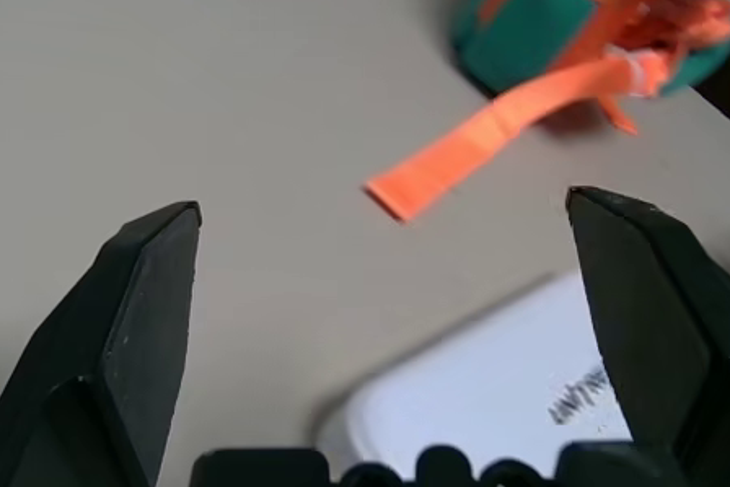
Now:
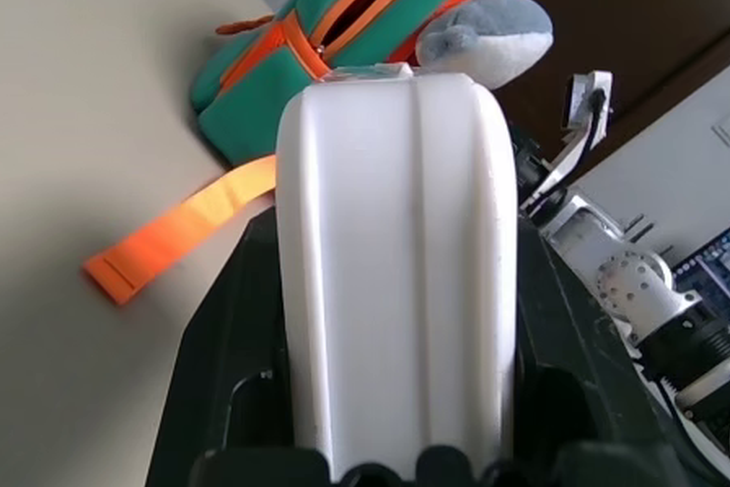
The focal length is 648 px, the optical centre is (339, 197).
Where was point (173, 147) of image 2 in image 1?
[438, 83]
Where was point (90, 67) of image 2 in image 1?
[356, 19]
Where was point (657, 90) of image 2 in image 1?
out of view
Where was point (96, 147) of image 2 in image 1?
[369, 87]
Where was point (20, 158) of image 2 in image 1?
[306, 100]
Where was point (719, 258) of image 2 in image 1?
out of view
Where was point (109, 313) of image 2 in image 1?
[394, 228]
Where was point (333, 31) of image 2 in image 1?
out of view
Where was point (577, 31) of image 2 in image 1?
out of view
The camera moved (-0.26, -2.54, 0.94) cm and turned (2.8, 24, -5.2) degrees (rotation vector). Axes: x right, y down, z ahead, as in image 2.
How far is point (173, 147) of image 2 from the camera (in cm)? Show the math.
Match in image 1: (438, 83)
Lens distortion: small
Without the rotation = (438, 83) rotated by (-2.8, -24, 5.2) degrees = (171, 111)
Disparity in y = 111 - 147 = -36 px
Pixels from centre = 111 - 197 = -86 px
Depth = (focal length * move down - pixels from centre * move ahead) / disparity = (648 * (-2.54) - (-86) * 0.94) / (-36) = (-1645.92 - (-80.84)) / (-36) = -1565.08 / (-36) = 43.5 cm
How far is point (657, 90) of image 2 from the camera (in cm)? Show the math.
Match in image 1: out of view, so can't triangulate
Estimated depth: about 227.6 cm
